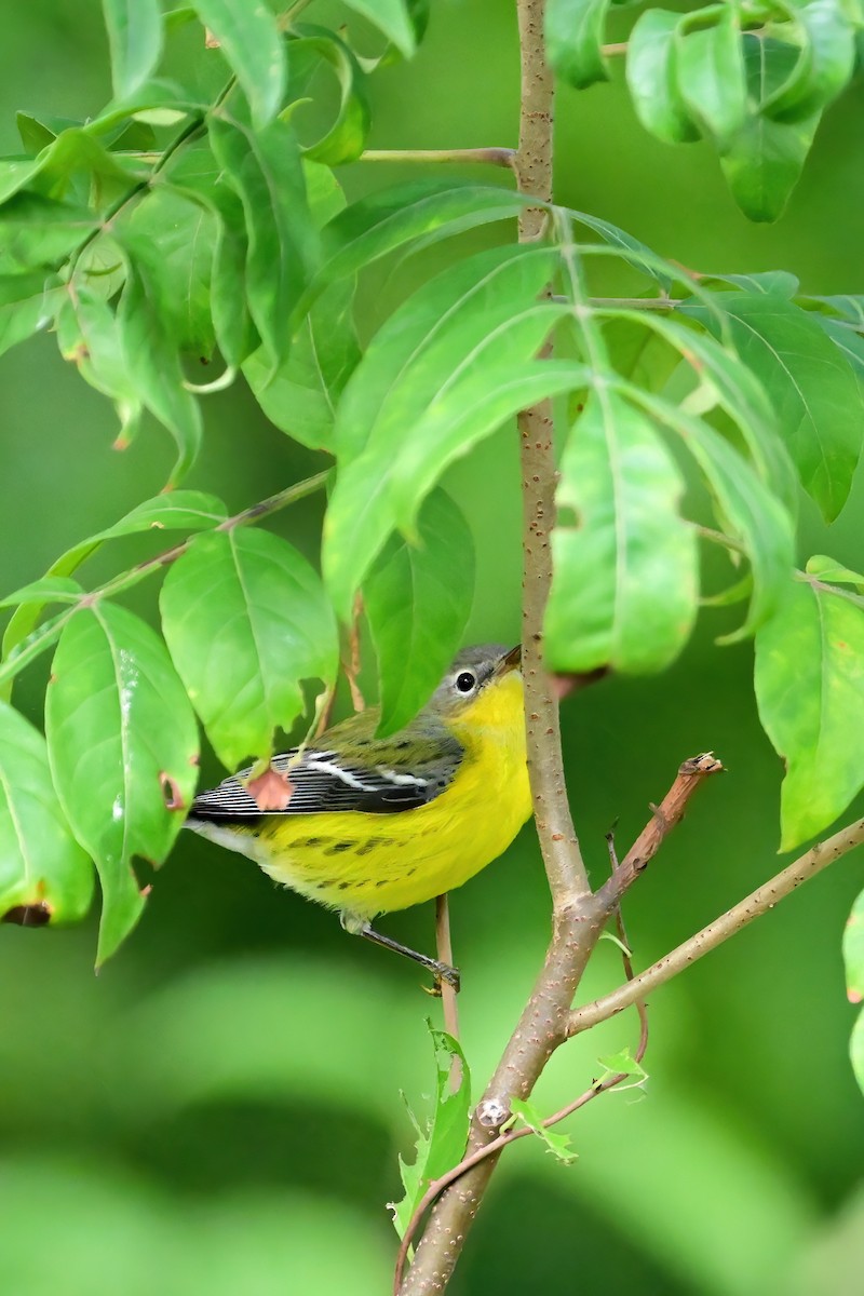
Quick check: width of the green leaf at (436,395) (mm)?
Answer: About 31 mm.
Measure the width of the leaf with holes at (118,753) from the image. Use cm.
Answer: About 3.4 cm.
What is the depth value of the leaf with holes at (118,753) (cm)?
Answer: About 50.5 cm.
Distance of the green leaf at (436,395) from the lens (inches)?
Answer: About 18.4 in.
